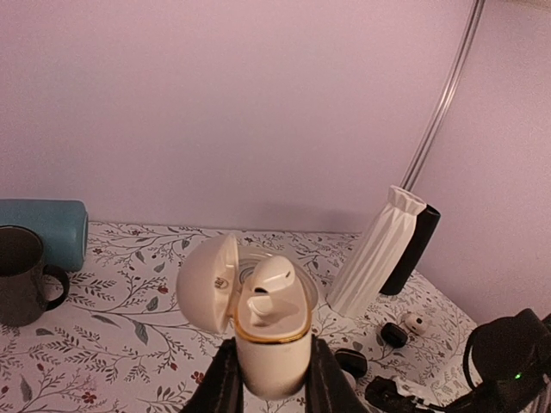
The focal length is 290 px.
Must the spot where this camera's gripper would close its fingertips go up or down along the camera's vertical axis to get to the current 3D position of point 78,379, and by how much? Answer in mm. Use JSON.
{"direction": "down", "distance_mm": 133}

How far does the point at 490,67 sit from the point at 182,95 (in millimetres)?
869

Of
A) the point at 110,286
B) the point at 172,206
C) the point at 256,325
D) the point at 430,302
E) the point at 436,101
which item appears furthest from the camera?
the point at 436,101

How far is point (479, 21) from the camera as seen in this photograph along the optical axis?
0.664 m

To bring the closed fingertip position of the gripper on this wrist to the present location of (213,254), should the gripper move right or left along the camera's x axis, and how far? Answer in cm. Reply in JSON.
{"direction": "left", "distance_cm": 1.8}

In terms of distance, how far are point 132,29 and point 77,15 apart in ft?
0.297

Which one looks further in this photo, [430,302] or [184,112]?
[430,302]

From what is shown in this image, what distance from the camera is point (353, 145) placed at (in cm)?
70.0

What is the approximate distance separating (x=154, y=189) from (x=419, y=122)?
0.752 m

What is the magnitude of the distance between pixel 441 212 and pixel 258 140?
61.1 cm

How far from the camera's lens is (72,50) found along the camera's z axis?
323mm

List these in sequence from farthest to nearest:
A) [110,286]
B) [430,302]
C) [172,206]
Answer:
[430,302], [172,206], [110,286]

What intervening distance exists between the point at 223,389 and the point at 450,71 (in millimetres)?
1013

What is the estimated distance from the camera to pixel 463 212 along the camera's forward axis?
2.431 feet

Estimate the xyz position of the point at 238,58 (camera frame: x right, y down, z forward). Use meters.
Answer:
(-0.060, -0.249, 0.464)

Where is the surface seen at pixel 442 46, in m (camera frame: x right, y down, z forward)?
(0.505, -0.464, 0.689)

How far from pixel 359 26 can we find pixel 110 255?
2.145ft

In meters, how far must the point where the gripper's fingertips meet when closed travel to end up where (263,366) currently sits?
0.028

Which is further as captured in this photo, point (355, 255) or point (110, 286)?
point (355, 255)

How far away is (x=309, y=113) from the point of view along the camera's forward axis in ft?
1.942

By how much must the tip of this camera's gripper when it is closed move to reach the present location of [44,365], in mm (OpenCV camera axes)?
(-242, 120, 119)

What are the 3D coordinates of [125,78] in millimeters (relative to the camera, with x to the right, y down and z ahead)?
(-229, -192, 389)

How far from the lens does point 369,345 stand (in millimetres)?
441

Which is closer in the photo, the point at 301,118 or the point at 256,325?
the point at 256,325

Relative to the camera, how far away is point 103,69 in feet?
1.195

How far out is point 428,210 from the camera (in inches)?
23.08

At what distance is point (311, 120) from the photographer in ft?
1.981
